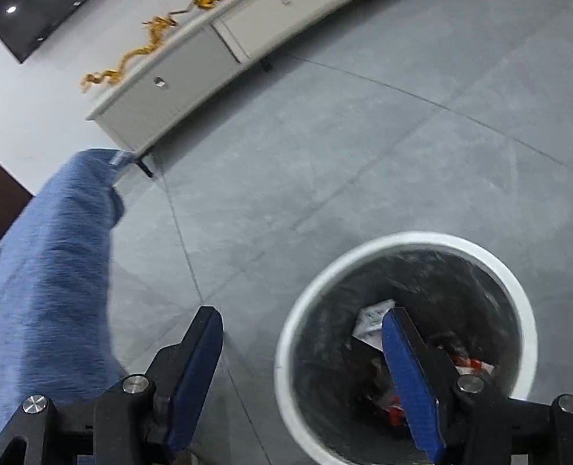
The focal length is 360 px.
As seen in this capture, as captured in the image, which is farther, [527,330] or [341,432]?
[341,432]

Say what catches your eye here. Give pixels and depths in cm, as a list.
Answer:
- carton [369,317]: 41.1 cm

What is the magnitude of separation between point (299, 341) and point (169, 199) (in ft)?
3.453

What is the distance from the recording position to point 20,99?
1.299 metres

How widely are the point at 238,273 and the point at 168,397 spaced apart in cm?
80.1

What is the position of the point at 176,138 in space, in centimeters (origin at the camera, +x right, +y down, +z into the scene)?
(-52.8, -44.6, 163.0)

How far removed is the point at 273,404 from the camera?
61.2 cm

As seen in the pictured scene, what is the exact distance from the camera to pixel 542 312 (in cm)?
46.0

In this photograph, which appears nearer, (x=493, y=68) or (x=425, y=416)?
(x=425, y=416)

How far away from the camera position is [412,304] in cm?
40.8

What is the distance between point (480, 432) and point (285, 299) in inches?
27.36

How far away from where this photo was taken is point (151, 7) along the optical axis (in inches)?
53.01

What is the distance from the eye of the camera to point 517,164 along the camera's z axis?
25.08 inches

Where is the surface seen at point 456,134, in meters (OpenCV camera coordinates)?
(0.409, -0.237, 0.778)

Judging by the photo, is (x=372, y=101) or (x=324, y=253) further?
(x=372, y=101)

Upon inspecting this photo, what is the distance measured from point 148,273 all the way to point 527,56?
134.9 centimetres

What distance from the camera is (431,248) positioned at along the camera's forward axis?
353 millimetres

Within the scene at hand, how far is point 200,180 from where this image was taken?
4.103 feet
